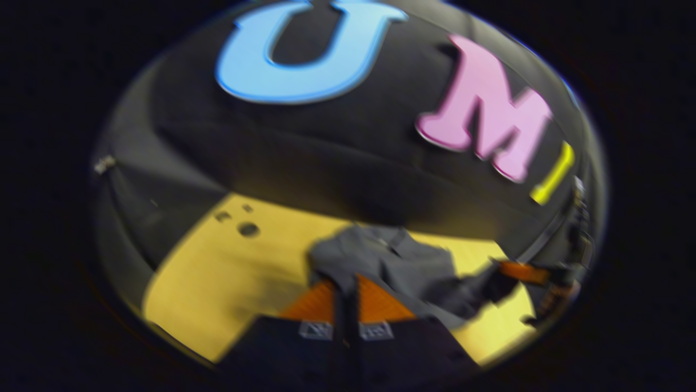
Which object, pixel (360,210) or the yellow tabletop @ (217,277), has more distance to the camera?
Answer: pixel (360,210)
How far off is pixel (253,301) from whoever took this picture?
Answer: about 0.233 m
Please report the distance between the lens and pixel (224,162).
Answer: about 0.359 m
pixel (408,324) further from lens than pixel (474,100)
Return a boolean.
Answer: false
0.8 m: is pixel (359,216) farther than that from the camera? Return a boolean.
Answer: false
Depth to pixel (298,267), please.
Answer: about 0.339 m
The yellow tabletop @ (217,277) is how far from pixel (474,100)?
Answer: about 0.631 m
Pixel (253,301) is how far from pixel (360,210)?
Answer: about 0.348 m
